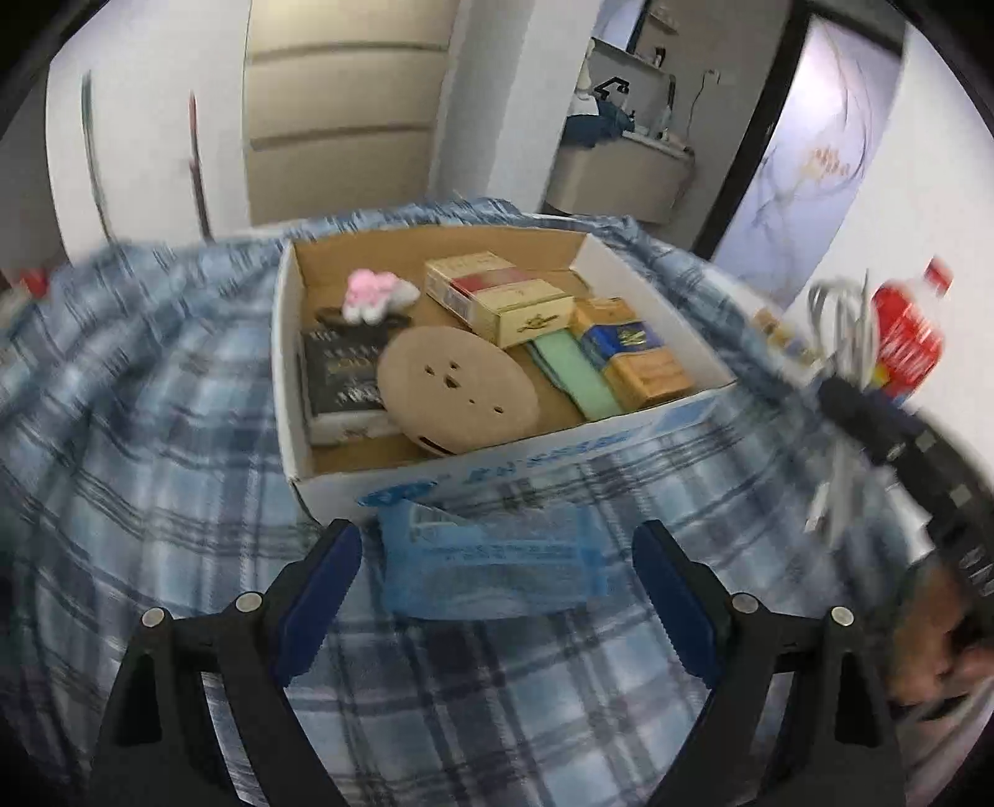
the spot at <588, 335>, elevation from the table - 0.024 metres
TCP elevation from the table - 0.031 metres
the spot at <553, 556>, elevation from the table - 0.023 metres
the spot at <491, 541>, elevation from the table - 0.029 metres
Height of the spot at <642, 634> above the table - 0.000 metres
